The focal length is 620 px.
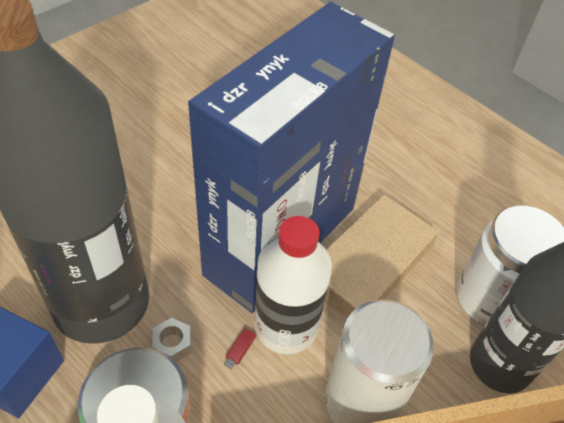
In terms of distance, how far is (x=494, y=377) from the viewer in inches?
21.16

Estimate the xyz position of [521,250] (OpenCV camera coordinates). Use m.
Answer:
(0.201, 0.033, 0.516)

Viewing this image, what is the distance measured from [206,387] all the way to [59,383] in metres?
0.123

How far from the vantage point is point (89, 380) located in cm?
50.2

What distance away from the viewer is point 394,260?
0.600m

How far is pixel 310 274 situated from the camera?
1.568 feet

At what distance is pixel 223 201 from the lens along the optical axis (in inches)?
19.12

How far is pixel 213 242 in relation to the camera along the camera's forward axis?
1.784ft

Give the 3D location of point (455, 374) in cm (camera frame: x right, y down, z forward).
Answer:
(15.7, 14.8, 55.9)

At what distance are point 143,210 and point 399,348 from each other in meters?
0.328

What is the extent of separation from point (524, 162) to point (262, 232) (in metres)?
0.391

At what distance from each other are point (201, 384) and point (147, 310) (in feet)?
0.294

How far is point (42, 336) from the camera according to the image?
0.500 metres

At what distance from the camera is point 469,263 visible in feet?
1.888

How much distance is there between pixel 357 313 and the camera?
17.86 inches

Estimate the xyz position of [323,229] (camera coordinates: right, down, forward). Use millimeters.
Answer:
(42, 18, 621)
